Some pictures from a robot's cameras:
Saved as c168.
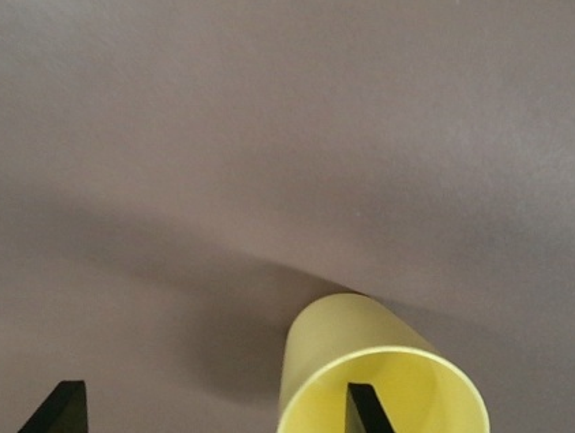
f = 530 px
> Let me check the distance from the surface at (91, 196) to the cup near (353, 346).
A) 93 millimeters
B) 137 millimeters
B) 137 millimeters
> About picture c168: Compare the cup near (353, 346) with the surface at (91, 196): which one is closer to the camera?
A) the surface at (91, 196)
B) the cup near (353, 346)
B) the cup near (353, 346)
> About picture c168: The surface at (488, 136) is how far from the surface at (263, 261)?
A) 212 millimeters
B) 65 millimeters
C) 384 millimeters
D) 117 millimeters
D) 117 millimeters
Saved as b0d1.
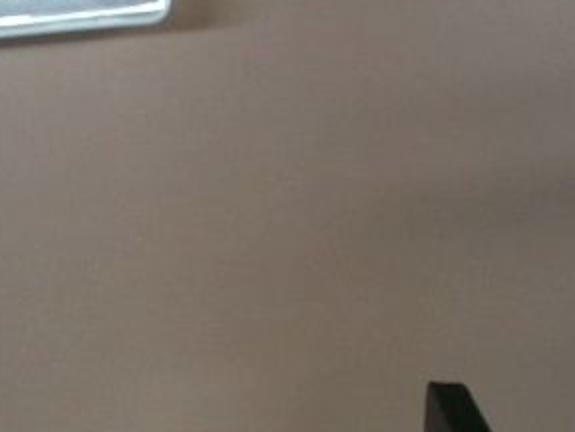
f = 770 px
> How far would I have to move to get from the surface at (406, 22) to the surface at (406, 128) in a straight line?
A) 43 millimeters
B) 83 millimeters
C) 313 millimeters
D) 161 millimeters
B) 83 millimeters
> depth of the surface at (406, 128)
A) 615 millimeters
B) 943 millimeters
A) 615 millimeters
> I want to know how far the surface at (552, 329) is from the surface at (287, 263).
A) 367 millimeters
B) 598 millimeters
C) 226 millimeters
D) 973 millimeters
C) 226 millimeters
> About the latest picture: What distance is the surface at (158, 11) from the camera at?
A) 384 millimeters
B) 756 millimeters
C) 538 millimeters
C) 538 millimeters
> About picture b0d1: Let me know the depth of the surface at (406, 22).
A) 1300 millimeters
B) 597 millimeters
B) 597 millimeters
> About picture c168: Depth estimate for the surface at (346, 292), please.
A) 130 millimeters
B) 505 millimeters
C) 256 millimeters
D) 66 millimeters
C) 256 millimeters
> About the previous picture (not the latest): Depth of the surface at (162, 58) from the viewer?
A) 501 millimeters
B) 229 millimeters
B) 229 millimeters
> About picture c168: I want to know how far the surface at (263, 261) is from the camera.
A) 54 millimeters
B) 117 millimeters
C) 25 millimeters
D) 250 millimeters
D) 250 millimeters
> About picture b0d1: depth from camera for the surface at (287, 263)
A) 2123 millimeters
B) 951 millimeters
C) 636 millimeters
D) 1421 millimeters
C) 636 millimeters
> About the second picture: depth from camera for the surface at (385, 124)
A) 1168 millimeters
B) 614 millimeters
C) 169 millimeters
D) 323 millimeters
B) 614 millimeters
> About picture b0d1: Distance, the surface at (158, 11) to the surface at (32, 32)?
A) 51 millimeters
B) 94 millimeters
B) 94 millimeters
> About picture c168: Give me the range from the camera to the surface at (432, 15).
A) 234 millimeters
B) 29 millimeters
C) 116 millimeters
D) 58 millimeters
A) 234 millimeters
